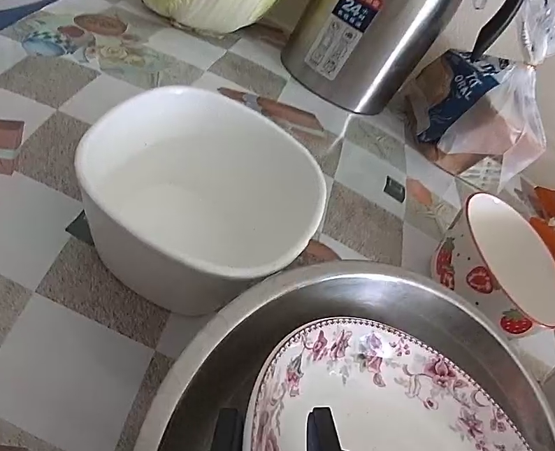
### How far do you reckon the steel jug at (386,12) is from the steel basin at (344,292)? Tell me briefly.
That's roughly 0.286 m.

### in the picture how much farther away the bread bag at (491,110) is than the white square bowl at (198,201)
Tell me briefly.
0.101 m, approximately.

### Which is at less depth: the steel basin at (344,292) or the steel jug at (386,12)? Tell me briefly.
The steel basin sits closer.

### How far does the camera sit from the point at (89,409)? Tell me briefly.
Its depth is about 0.157 m.

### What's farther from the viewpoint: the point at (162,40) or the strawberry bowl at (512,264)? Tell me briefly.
Farther: the point at (162,40)

